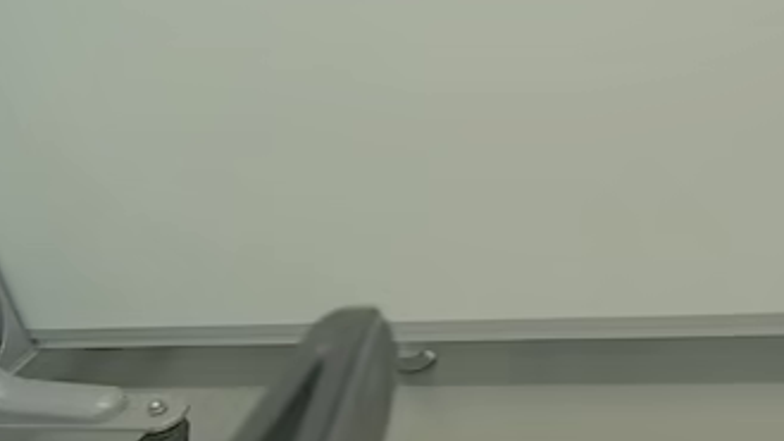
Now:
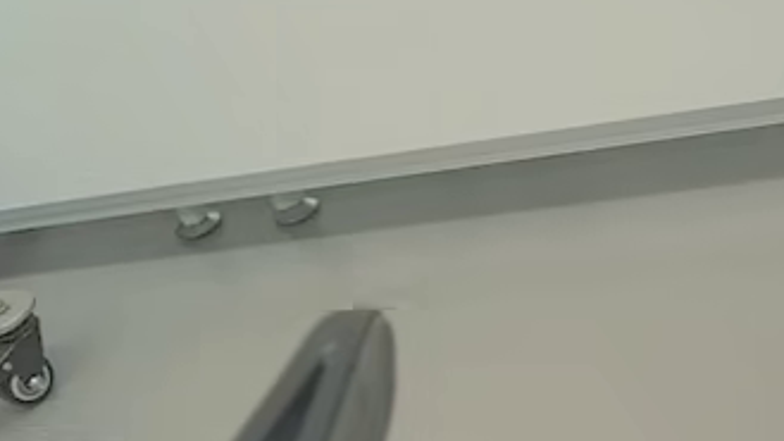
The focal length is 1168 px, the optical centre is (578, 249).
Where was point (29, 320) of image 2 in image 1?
[181, 423]
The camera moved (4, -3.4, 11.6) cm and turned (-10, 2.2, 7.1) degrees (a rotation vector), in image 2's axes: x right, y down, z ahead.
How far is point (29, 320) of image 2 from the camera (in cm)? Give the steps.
Match in image 1: (181, 423)
Lens distortion: small
Corrected for the turn = (181, 423) rotated by (10, -2.2, -7.1) degrees = (148, 270)
Disparity in x = 148 - 29 = 119 px
Pixels from centre = 148 - 578 = -430 px
Depth = (focal length × move right - pixels from centre × move ahead) / disparity = (1168 × 4 - (-430) × 11.6) / 119 = (4672 - (-4988)) / 119 = 9660 / 119 = 81.2 cm
